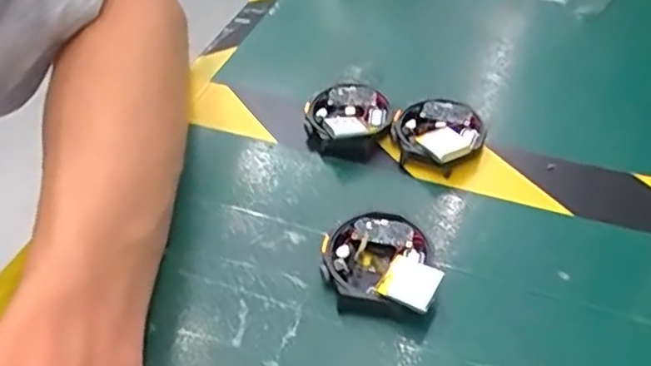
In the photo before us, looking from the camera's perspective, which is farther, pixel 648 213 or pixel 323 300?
pixel 648 213

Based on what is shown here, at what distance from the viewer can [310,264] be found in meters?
0.268

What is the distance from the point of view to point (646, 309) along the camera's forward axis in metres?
0.250

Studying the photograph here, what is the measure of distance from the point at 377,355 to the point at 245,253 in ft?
0.260

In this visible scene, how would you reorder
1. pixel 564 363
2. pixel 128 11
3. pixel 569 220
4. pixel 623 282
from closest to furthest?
pixel 564 363, pixel 623 282, pixel 569 220, pixel 128 11

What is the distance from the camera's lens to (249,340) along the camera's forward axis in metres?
0.244

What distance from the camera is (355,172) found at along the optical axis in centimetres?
30.9

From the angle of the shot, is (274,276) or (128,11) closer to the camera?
(274,276)

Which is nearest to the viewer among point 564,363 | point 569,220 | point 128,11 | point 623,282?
point 564,363

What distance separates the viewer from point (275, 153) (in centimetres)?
32.2

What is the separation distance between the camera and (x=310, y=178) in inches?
12.22

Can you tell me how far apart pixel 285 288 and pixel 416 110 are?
5.31 inches

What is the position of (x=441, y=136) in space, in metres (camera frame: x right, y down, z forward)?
(0.064, -0.025, 0.320)

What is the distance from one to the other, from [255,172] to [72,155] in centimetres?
9.9

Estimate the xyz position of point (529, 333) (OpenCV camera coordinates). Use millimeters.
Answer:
(86, 63, 244)

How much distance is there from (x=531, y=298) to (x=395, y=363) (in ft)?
0.223

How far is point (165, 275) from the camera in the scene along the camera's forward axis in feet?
0.873

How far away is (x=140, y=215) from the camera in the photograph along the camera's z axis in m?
0.247

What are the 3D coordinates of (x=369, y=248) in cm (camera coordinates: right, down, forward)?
(2.0, 3.0, 27.0)

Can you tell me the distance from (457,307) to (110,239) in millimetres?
147

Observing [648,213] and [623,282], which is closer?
[623,282]

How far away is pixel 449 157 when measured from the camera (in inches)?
11.58

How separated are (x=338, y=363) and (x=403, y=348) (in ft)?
0.090
